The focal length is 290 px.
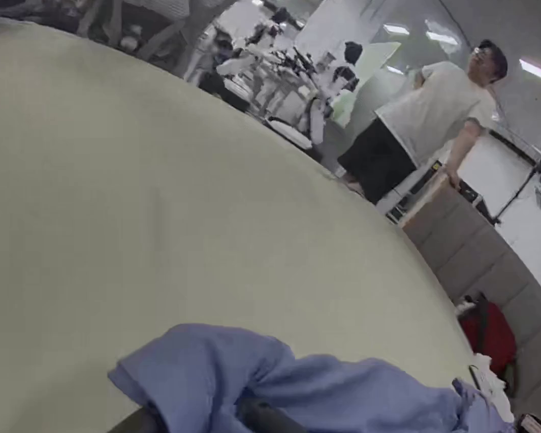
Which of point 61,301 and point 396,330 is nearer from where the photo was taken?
point 61,301

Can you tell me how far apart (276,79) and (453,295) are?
11.075 feet

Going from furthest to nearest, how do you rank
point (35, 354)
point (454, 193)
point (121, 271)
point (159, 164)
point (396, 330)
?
point (454, 193) → point (396, 330) → point (159, 164) → point (121, 271) → point (35, 354)

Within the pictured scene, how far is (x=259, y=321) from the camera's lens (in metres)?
0.22

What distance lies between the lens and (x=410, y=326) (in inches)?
18.71

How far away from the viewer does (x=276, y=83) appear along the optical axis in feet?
12.02

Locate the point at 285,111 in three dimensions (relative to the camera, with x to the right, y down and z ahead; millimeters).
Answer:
(244, -1408, 3774)

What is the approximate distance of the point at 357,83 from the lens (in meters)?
2.85

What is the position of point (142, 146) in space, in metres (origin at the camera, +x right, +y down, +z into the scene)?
(-0.152, -0.091, 0.328)

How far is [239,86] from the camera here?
11.536 feet

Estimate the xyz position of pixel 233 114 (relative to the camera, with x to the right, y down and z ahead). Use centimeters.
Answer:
(-9.9, -31.1, 84.8)

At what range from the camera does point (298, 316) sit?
26.4cm

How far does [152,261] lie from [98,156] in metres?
0.14

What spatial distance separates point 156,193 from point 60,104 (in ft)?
0.65

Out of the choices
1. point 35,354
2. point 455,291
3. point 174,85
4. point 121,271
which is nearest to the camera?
point 35,354

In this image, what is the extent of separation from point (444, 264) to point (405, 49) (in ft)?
23.91

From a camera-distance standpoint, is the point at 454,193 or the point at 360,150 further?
the point at 360,150

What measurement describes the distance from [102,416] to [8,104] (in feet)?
1.12

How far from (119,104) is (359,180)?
61.38 inches

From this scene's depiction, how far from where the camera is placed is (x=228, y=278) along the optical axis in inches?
9.32

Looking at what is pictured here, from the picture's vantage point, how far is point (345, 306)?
346 mm

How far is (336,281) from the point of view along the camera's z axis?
385 millimetres

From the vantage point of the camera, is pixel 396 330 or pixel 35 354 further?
pixel 396 330
